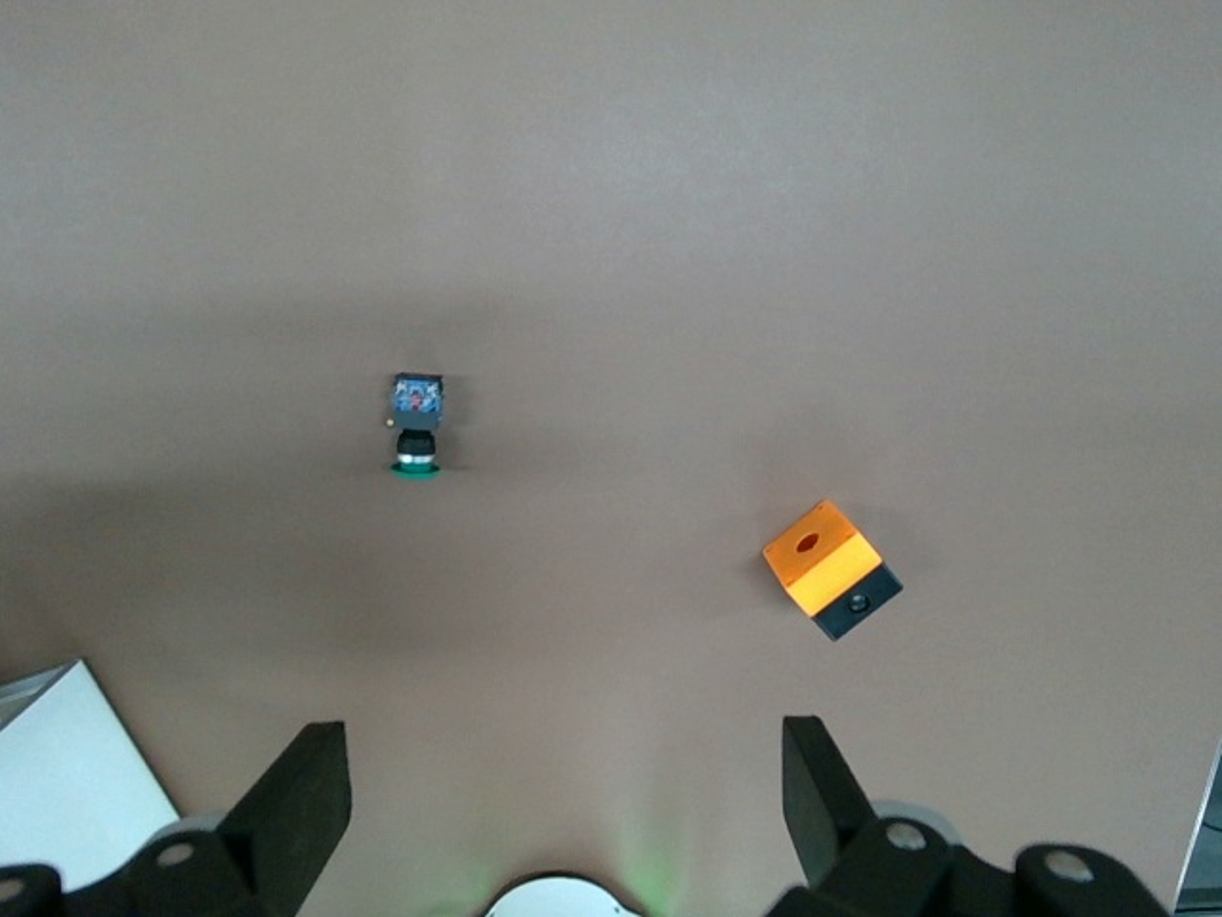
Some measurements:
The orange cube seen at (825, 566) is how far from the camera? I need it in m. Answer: Roughly 0.57 m
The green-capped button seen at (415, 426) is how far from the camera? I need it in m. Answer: Roughly 0.56 m
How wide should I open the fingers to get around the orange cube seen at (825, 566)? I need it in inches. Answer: Roughly 3 in
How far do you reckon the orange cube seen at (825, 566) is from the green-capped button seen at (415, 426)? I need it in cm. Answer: Roughly 33 cm
